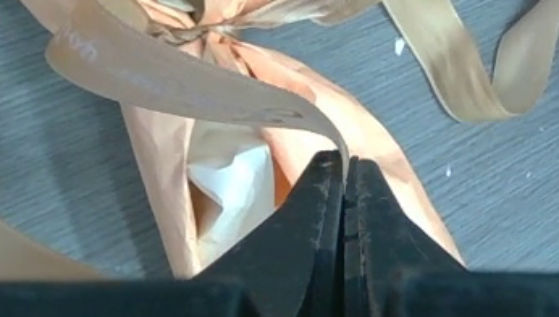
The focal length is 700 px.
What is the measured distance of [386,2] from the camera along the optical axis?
0.956ft

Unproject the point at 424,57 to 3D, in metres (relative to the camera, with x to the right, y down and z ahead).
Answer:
(0.065, -0.045, 0.305)

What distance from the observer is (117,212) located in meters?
0.258

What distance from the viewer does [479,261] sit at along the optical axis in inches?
12.85

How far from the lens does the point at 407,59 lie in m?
0.303

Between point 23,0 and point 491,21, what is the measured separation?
212mm

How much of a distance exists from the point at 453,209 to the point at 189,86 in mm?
180

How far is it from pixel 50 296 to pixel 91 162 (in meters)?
0.223

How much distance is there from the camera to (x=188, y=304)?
1.38 inches

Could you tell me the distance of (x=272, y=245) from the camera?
0.097 m

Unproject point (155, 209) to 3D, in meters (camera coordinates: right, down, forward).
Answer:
(-0.037, 0.015, 0.224)

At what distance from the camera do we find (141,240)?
0.860 ft

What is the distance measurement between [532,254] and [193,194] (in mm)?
201

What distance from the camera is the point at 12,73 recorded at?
24.0 cm

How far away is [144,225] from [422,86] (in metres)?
0.133

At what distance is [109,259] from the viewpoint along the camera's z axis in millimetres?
258

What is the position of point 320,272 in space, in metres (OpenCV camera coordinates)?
(0.005, 0.014, 0.086)

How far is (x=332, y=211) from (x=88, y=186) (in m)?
0.161
